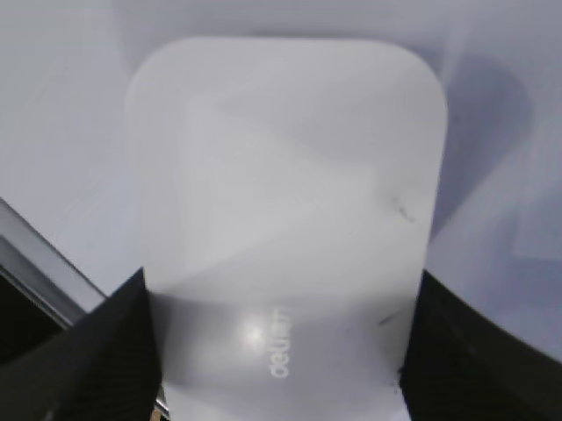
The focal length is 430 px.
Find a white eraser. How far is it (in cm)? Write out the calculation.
Pixel: (285, 219)
Edges: (140, 229), (429, 229)
Apparent size = 429 - 140 = 289 px
Actual size ≈ 6.0 cm
Depth = focal length * actual size / apparent size = 430 * 6.0 / 289 = 8.9 cm
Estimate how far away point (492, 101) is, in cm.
11.2
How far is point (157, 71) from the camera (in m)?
0.080
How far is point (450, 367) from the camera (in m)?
0.082
